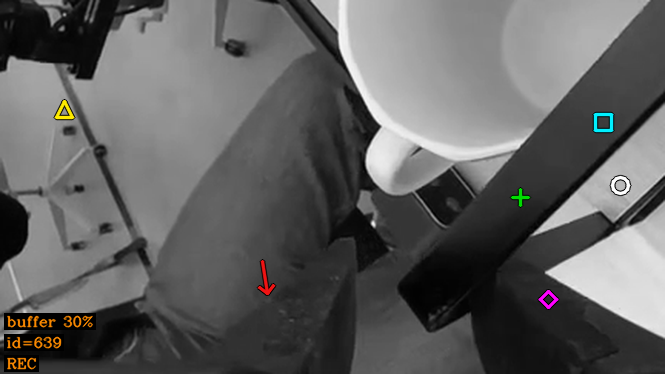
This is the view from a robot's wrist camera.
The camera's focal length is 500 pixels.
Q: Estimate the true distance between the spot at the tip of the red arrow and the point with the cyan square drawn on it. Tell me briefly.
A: Roughly 18.1 inches in a straight line.
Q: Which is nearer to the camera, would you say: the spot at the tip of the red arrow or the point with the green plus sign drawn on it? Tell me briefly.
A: Looks like the point with the green plus sign drawn on it.
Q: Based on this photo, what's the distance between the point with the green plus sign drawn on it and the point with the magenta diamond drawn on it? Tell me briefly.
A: Approximately 0.7 inches.
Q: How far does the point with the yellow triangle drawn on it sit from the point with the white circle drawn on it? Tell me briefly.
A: Roughly 101.4 inches in a straight line.
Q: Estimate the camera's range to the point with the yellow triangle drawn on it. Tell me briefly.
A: 93.7 inches.
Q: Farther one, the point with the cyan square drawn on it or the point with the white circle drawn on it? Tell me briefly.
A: the point with the white circle drawn on it
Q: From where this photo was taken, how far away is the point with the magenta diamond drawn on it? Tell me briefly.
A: About 2.9 inches.
